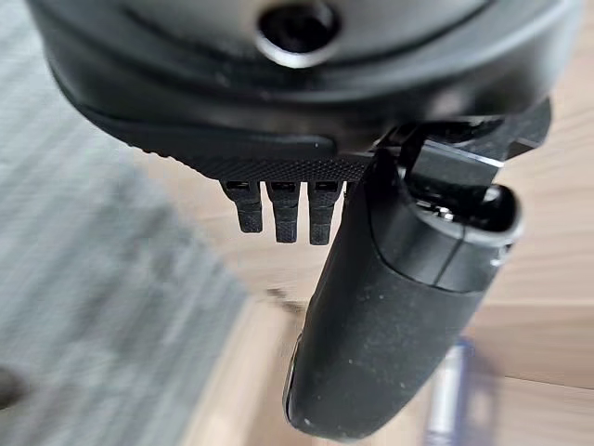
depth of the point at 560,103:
8.0 inches
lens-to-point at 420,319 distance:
2.4 inches
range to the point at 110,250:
21.3 inches
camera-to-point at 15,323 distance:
17.3 inches
